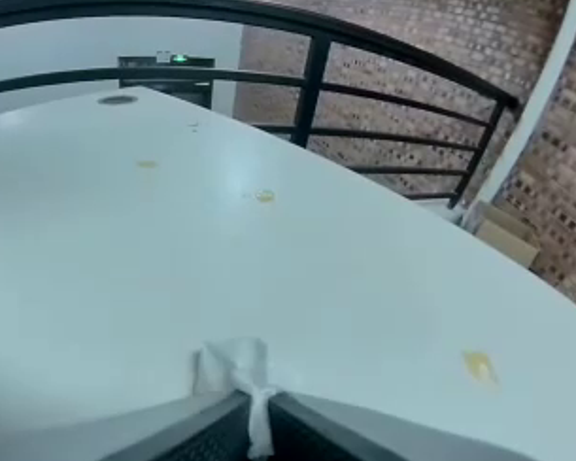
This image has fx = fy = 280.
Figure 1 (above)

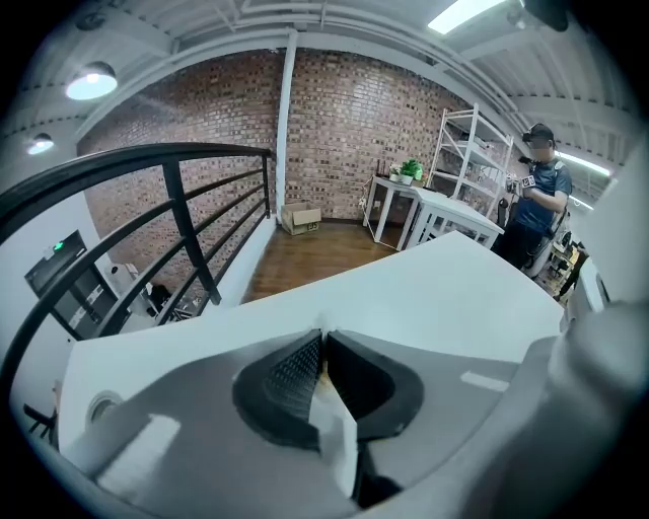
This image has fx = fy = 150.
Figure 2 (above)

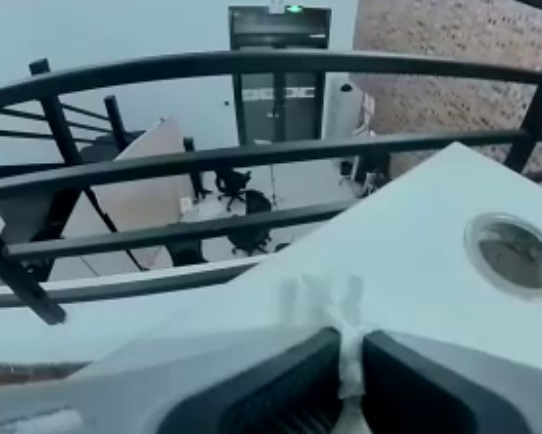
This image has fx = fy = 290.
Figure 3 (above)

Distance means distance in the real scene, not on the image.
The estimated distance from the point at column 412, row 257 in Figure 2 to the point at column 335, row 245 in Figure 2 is 1545 mm.
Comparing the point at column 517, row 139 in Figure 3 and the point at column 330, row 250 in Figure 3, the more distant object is the point at column 517, row 139 in Figure 3.
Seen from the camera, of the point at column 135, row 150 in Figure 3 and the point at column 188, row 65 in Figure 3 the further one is the point at column 135, row 150 in Figure 3.
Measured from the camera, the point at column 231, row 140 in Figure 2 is 1510 mm away.
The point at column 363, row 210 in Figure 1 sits 250 mm from the camera.
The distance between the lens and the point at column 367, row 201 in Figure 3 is 172 mm.
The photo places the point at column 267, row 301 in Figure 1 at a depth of 148 mm.
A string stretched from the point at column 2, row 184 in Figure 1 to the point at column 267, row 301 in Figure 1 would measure 251 mm.
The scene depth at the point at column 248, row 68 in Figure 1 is 5207 mm.
